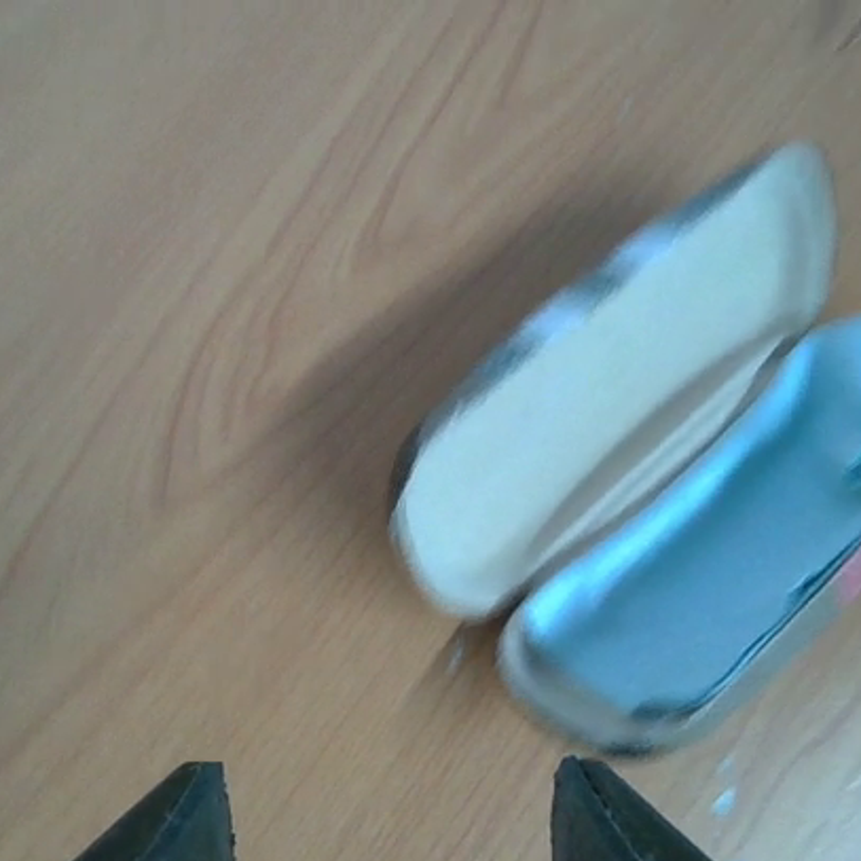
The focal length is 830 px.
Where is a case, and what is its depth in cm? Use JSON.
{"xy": [639, 402], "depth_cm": 23.2}
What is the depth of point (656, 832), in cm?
7.2
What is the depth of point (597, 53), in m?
0.284
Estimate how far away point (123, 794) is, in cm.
20.3
